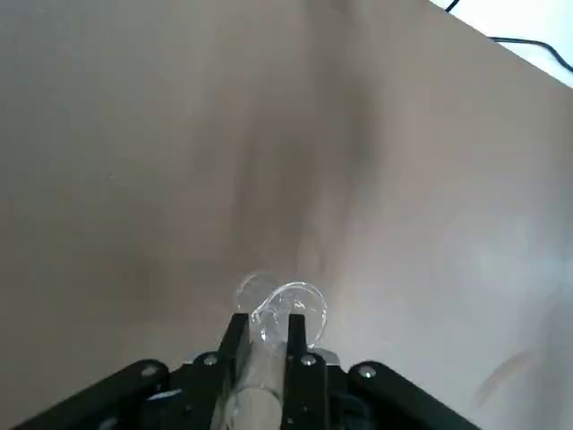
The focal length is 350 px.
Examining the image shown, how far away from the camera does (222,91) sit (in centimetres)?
25.2

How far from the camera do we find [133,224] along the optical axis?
231mm

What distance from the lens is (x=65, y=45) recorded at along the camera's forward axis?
21.0 cm

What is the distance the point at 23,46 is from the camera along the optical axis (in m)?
0.20

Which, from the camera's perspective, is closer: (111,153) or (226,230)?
(111,153)

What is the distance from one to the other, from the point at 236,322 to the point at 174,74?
0.18 meters

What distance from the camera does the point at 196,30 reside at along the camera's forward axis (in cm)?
24.2

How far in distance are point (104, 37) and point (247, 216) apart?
0.15 metres

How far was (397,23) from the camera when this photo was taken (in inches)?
12.54

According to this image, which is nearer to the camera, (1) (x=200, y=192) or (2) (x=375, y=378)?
(2) (x=375, y=378)

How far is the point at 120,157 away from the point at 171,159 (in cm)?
3.2

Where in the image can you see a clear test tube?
[278, 313]

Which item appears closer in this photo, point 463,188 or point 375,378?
point 375,378

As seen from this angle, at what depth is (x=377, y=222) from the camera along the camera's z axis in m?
0.32

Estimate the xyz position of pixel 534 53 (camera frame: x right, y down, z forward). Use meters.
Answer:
(0.297, -0.200, 0.414)

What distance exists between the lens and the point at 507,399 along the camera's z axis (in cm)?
41.6

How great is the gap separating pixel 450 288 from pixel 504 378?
15.4 centimetres

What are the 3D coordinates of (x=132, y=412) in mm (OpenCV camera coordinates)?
(-44, 54, 97)
